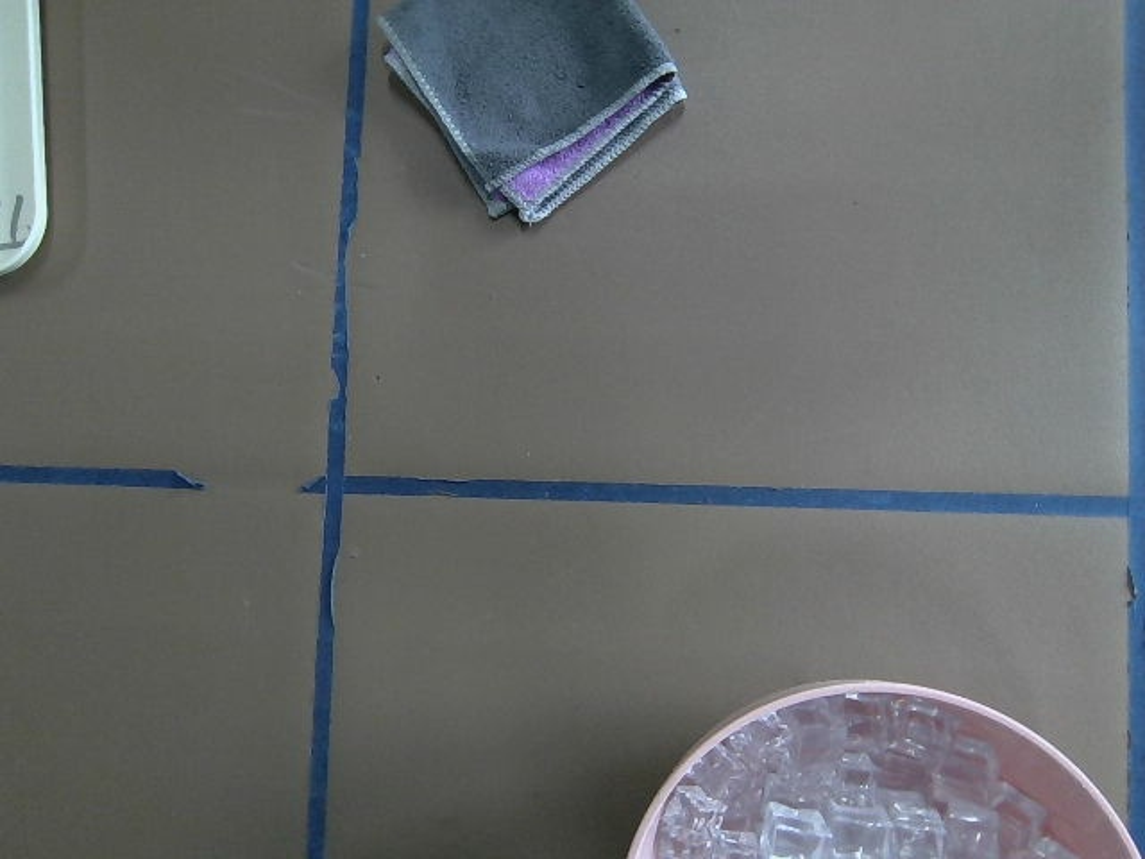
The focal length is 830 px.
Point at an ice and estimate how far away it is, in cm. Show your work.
Location: (797, 833)
Edge pixels: (764, 830), (829, 830)
Size in the image = 829 - 764 = 65 px
Real size ≈ 2.7 cm
Distance = focal length × real size / size in the image = 830 × 2.7 / 65 = 34.5 cm
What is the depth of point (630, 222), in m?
0.43
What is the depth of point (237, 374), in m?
0.45
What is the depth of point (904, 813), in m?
0.35
